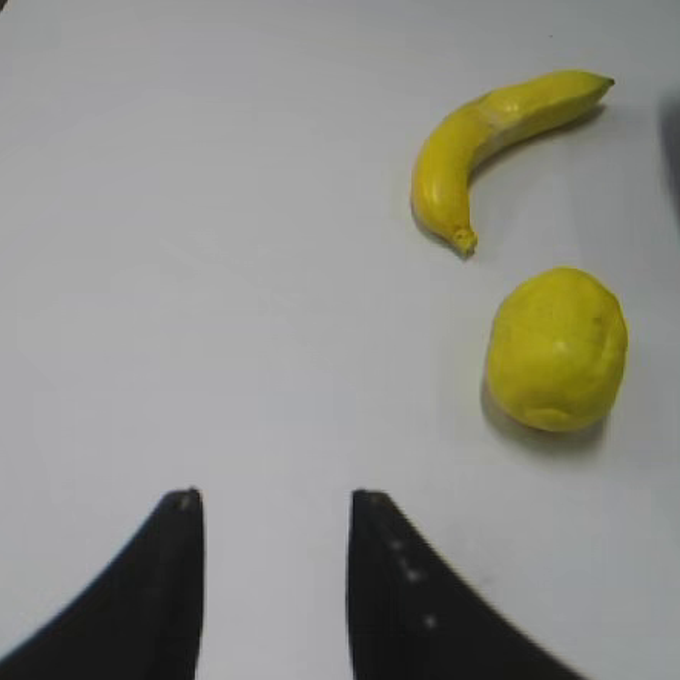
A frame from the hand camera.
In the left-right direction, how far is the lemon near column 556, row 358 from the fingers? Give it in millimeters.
right: 134 millimeters
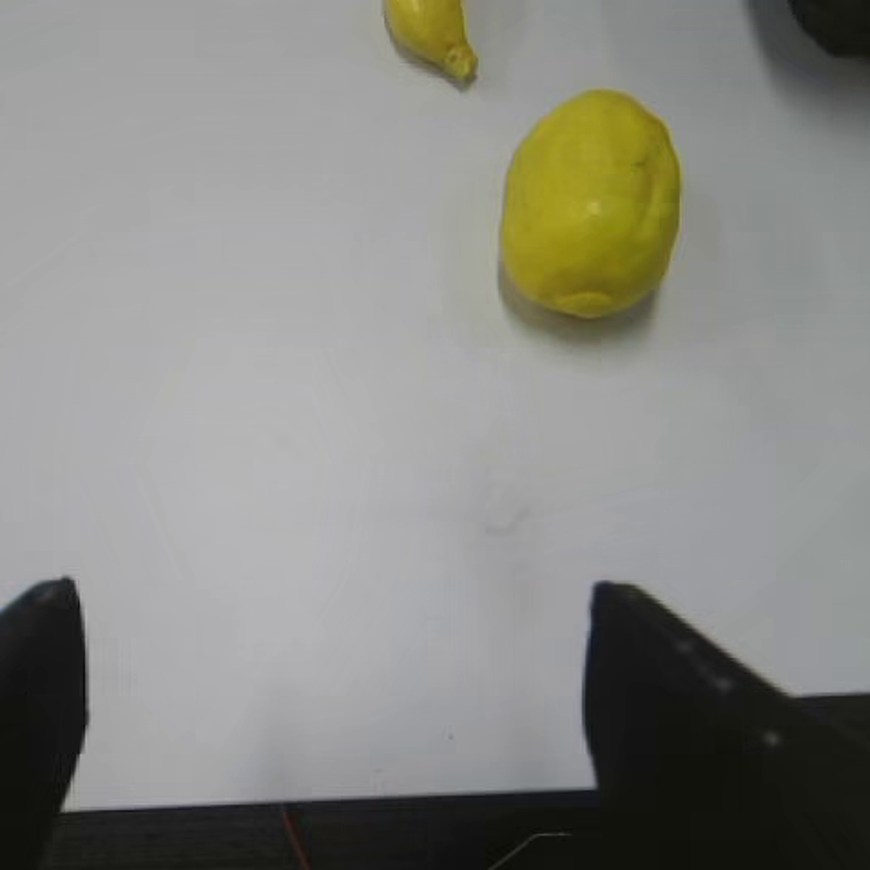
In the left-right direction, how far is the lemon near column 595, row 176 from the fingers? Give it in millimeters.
right: 93 millimeters
